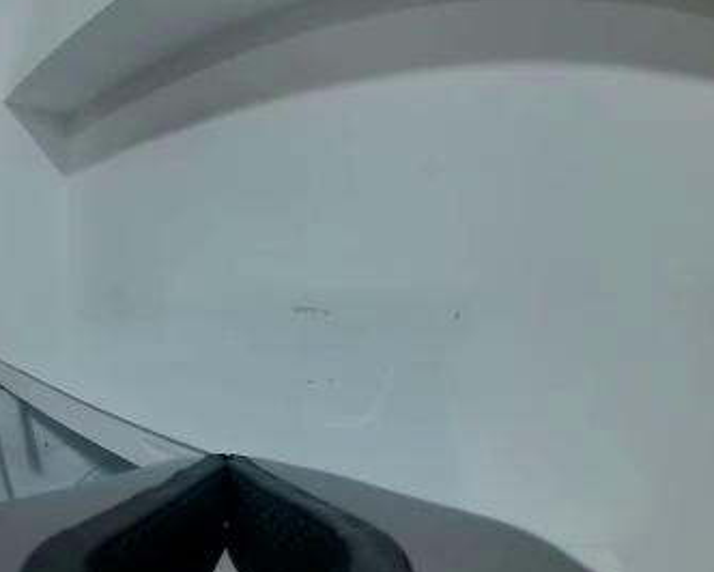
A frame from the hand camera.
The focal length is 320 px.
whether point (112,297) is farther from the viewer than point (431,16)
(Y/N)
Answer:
Y
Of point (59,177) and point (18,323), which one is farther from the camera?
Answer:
It's point (59,177).
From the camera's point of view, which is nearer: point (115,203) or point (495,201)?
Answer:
It looks like point (495,201) is nearer.
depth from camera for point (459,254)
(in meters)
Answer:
About 0.374 m from the camera.
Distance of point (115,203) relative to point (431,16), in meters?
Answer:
approx 0.580 m
